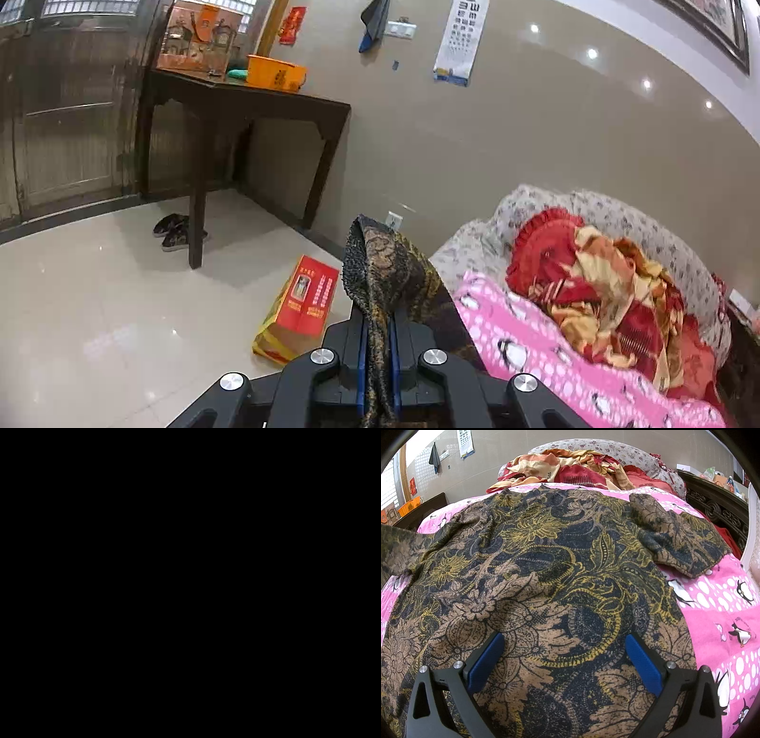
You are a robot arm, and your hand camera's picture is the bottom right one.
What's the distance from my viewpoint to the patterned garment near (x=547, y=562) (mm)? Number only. 154
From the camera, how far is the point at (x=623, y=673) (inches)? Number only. 3.5
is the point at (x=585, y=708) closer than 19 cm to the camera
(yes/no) Yes
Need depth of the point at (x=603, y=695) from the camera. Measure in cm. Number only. 7.9
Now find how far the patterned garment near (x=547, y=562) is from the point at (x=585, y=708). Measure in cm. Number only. 14.0
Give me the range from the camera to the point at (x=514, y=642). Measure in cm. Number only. 10.7
